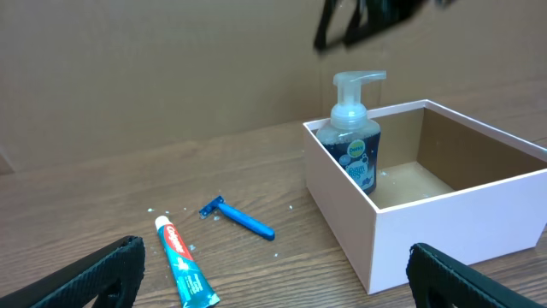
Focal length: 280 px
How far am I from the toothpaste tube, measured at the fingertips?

21.2 centimetres

